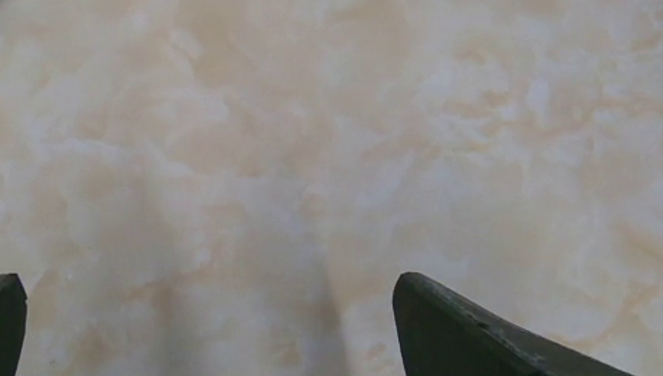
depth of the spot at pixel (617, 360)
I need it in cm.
Approx. 21.0 centimetres.
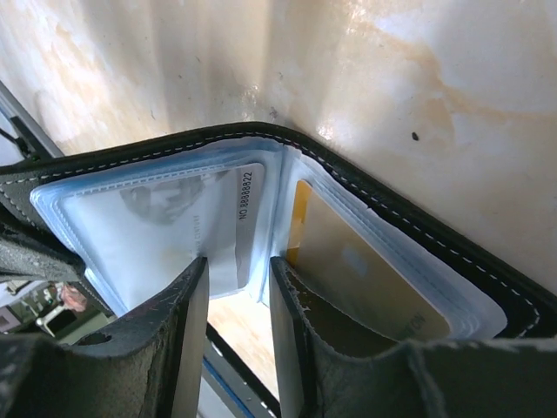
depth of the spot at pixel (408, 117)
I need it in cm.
Approx. 8.1 centimetres.
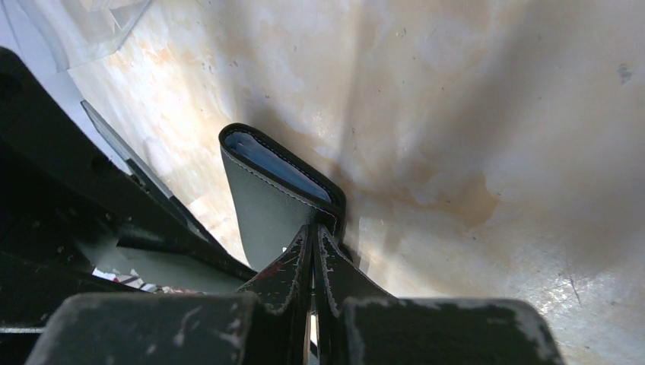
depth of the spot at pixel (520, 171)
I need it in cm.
Approx. 7.8 centimetres.
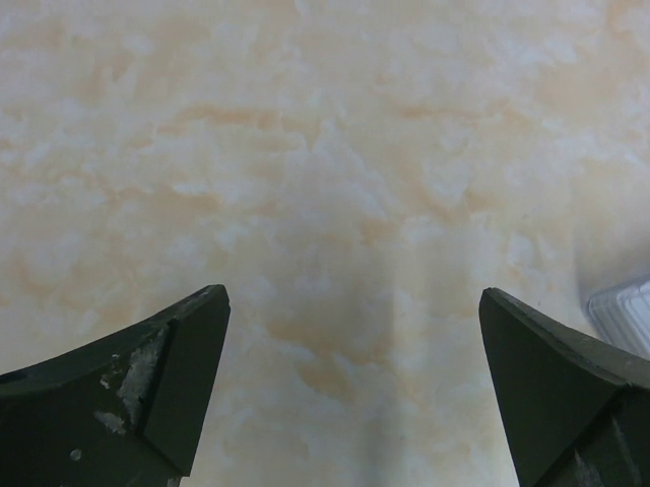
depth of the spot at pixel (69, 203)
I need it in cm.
Approx. 21.8 centimetres.
